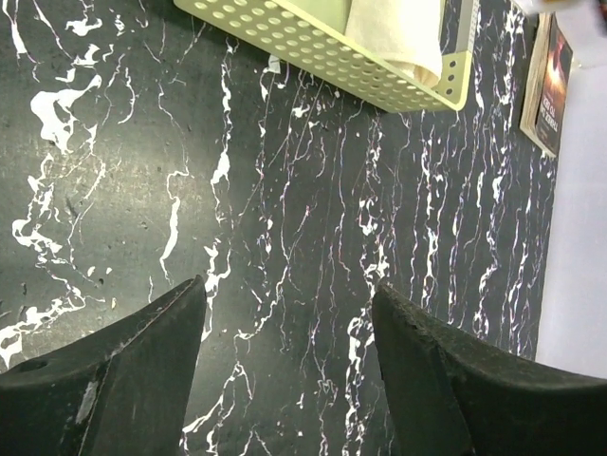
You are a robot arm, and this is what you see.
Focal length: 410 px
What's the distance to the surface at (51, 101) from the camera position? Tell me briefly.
I'd estimate 10.1 inches.
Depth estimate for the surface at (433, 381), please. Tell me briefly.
It's 3.2 inches away.
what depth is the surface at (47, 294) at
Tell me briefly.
Its depth is about 10.3 inches.
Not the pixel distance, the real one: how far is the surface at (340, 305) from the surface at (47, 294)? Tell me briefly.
About 10.8 inches apart.
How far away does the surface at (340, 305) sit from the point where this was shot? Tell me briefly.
I'd say 17.3 inches.
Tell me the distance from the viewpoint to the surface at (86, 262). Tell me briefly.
Depth: 10.9 inches.
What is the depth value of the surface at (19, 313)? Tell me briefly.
Its depth is about 9.9 inches.
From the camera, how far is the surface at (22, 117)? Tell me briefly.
It's roughly 9.8 inches from the lens.
